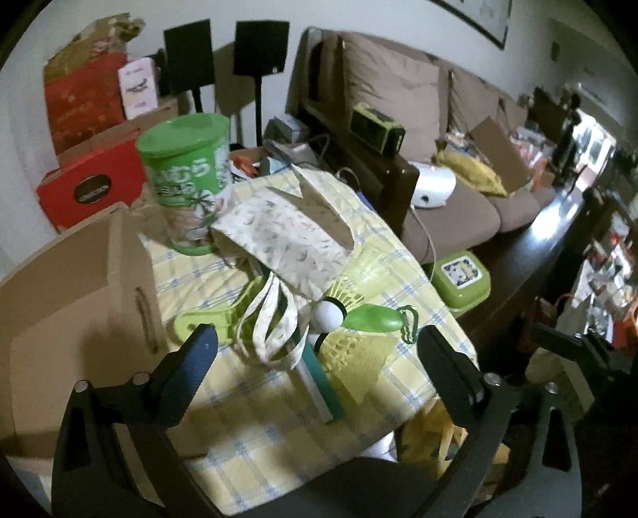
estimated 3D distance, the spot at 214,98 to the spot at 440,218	96.7 cm
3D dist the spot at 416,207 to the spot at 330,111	46.6 cm
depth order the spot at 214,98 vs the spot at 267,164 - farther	the spot at 214,98
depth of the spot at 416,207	67.5 cm
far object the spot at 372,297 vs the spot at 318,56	the spot at 318,56
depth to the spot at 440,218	67.7 cm
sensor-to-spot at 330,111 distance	78.5 cm
